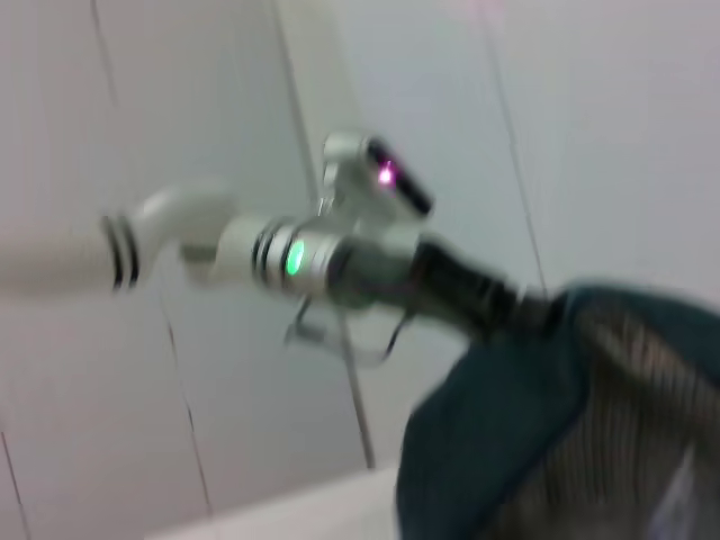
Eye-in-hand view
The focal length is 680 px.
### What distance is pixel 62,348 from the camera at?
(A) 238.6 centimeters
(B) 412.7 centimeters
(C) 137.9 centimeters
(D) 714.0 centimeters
C

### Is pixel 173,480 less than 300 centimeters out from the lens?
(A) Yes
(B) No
A

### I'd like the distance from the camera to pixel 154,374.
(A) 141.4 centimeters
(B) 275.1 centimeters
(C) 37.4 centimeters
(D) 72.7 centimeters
A

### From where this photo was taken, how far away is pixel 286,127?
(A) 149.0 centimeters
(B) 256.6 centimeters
A

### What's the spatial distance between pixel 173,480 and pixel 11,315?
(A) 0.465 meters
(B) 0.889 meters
A

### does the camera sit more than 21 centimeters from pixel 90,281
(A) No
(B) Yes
B

